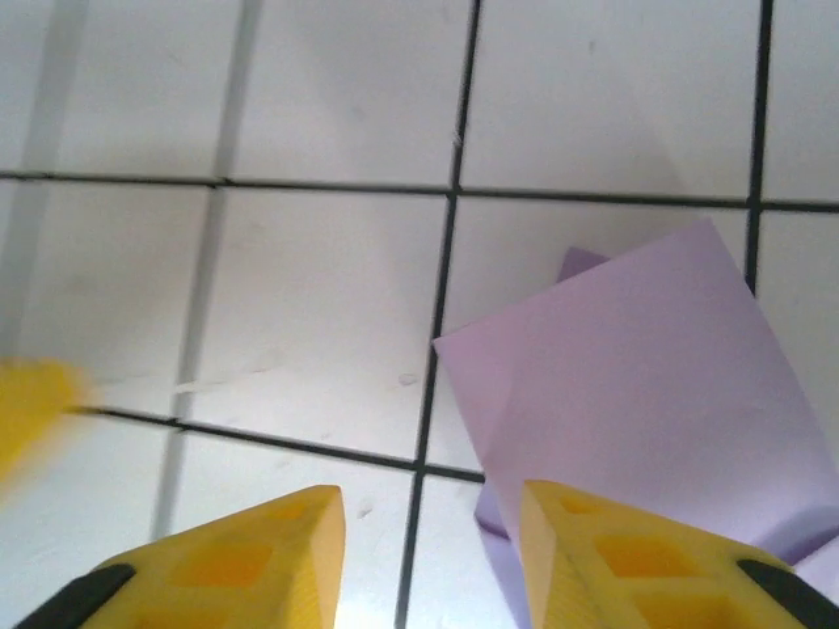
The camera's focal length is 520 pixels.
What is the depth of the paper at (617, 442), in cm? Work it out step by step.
True size: about 10.0 cm
Edge pixels: (497, 493), (791, 369)
Size in pixels = sqrt((791 - 497)^2 + (493 - 369)^2) = 319 px
Distance = focal length * true size / size in pixels = 520 * 10.0 / 319 = 16.3 cm
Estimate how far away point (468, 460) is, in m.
0.178
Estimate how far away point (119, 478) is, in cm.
21.0
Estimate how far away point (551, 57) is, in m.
0.189
